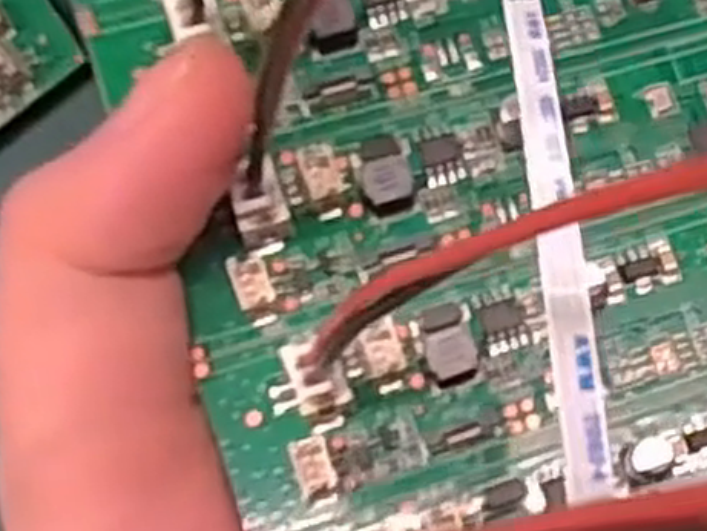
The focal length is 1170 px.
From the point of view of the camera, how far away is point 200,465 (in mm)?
129

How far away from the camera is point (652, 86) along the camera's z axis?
147 mm

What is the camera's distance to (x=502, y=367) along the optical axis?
0.14 m

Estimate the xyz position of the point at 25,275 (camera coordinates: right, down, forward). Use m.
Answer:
(-0.032, 0.001, 0.127)

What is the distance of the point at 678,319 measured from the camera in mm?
138

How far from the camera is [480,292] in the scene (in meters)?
0.14

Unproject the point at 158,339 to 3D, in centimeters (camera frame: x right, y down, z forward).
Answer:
(-2.0, 0.8, 13.0)

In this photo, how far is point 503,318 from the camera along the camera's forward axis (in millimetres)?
138

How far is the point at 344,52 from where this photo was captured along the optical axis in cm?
14.9

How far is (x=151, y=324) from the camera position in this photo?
13.0cm

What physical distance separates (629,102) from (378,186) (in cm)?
3.5

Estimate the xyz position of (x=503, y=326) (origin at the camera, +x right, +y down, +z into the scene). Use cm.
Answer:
(1.8, 0.7, 13.8)

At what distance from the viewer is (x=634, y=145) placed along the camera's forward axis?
145 mm

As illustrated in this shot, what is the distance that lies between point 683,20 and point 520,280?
0.04m

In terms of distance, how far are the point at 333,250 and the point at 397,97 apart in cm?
2.1
